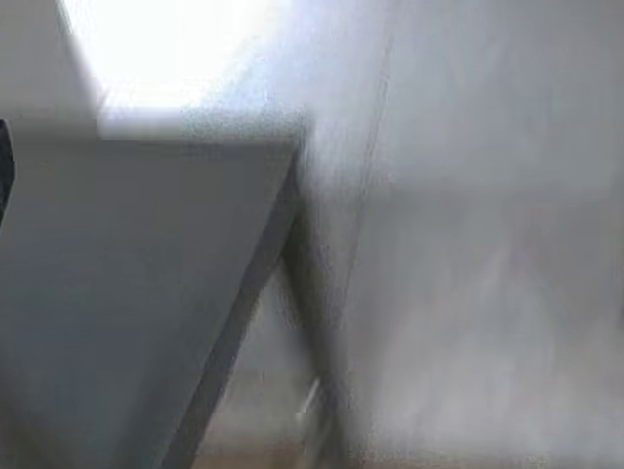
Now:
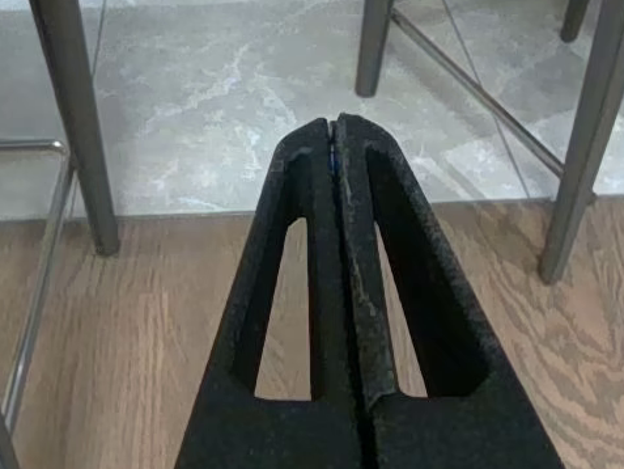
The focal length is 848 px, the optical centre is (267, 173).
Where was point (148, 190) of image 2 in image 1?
[392, 429]
